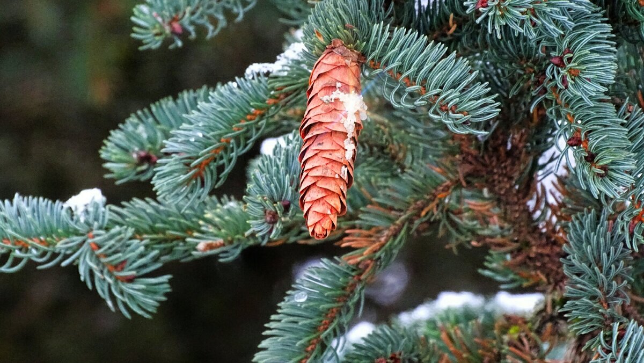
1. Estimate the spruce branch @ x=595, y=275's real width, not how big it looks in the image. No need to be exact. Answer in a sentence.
My estimate is 33 millimeters.
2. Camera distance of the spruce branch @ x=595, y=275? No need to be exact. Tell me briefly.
Looks like 453 millimeters.
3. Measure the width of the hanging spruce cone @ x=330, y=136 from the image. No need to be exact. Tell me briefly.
Maybe 26 millimeters.
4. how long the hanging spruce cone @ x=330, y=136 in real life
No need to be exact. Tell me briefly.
Approximately 93 millimeters.
